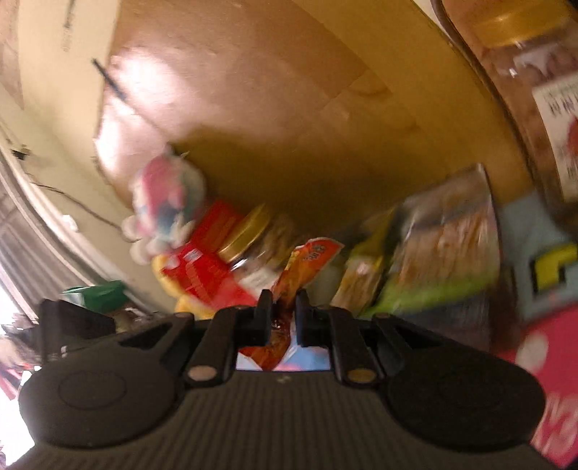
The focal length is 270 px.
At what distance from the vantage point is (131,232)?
436 mm

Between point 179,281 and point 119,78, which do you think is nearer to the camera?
point 119,78

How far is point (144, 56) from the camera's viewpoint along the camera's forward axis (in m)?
0.269

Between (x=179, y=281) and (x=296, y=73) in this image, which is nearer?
(x=296, y=73)

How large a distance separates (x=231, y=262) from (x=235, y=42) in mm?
260

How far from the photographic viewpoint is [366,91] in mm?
230

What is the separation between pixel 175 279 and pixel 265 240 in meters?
0.237

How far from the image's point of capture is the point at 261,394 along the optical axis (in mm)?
52

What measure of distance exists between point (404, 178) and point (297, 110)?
0.141m

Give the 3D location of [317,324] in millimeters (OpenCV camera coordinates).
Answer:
(11, 32, 90)

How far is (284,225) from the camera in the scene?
1.097 ft

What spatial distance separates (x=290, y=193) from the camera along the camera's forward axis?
1.201ft

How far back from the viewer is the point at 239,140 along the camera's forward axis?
33.0 centimetres

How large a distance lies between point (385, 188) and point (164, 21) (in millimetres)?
338

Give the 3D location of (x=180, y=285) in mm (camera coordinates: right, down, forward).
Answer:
(-193, 97, 465)

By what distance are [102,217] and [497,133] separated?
2.875 ft

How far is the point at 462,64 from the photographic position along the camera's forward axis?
0.159 m

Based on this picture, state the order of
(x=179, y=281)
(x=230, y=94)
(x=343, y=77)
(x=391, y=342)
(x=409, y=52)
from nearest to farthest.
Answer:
(x=391, y=342) → (x=409, y=52) → (x=343, y=77) → (x=230, y=94) → (x=179, y=281)

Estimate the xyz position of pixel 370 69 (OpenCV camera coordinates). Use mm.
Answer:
(81, -154, 211)

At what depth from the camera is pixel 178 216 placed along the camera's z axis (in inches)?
14.18

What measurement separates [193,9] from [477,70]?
11.24 inches

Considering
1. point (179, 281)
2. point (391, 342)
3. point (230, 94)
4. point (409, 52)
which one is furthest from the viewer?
point (179, 281)

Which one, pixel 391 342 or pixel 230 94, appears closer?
pixel 391 342
